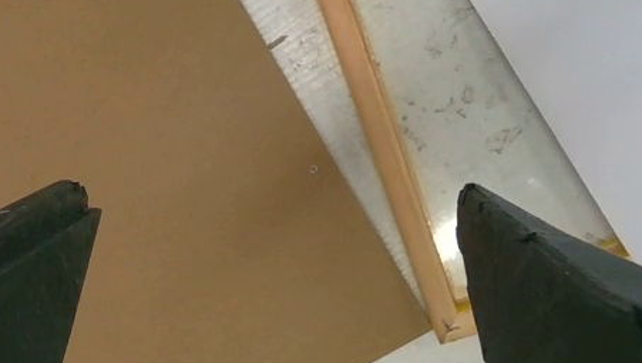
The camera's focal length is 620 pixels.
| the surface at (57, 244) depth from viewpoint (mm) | 127 |
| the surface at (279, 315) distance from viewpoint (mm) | 369 |
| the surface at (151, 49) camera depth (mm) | 346 |
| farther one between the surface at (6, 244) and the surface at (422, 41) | surface at (422, 41) |
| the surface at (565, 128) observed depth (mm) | 354 |
